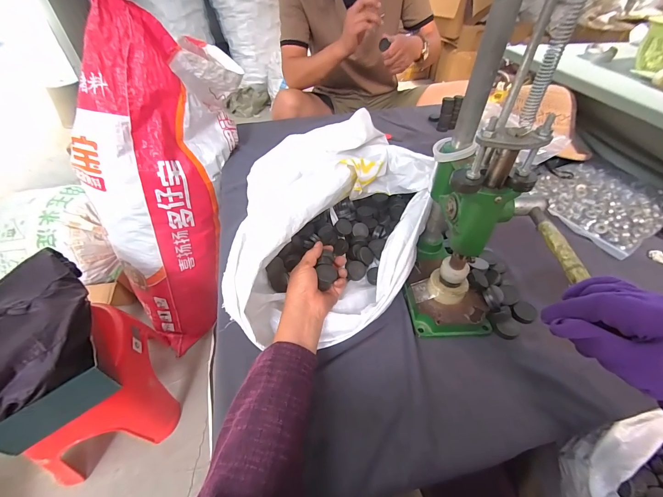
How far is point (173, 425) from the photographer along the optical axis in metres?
0.82

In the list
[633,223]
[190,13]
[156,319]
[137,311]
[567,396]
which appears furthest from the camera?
[190,13]

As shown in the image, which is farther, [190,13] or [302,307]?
[190,13]

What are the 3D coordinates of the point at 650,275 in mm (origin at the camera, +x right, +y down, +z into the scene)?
(559, 47, 527)

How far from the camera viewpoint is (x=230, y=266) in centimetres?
40.5

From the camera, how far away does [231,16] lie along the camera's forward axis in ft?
7.00

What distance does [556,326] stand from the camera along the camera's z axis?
0.884 feet

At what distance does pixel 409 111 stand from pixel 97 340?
43.32 inches

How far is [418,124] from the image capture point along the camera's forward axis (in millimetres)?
970

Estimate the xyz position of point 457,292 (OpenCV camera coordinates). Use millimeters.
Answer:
(187, 66, 447)

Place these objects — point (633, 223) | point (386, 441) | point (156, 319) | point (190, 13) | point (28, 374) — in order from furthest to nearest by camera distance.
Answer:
point (190, 13), point (156, 319), point (633, 223), point (28, 374), point (386, 441)

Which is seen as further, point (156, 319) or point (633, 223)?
point (156, 319)

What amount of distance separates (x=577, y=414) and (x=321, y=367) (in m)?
0.33

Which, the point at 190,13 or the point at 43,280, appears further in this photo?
the point at 190,13

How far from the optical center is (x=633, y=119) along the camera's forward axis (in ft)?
2.18

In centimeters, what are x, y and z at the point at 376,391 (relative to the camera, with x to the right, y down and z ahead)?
(6.1, 19.0, 40.0)

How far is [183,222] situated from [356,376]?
24.13 inches

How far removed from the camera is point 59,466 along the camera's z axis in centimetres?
67.3

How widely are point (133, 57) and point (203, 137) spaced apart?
0.680ft

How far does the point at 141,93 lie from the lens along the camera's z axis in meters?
0.62

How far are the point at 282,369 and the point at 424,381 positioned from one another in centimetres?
19.3

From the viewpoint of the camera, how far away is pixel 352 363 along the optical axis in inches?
16.96

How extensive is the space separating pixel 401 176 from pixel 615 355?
0.41 m
